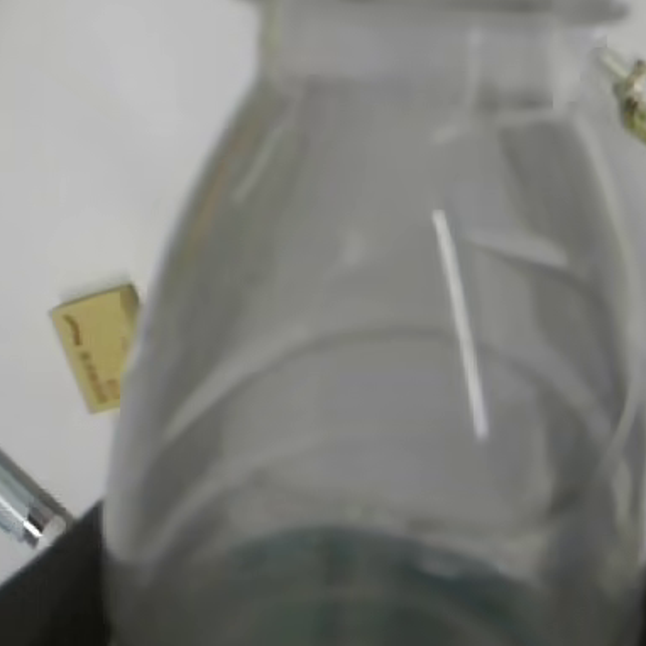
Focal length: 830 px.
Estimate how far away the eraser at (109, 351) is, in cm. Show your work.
Actual size ≈ 2.8 cm
Edges: (90, 292), (121, 385)
Size in pixels = √((121 - 90)² + (385 - 292)²) = 98 px
Depth = focal length × actual size / size in pixels = 830 × 2.8 / 98 = 23.7 cm
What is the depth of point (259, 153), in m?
0.243
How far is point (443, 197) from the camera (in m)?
0.249
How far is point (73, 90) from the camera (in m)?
0.232
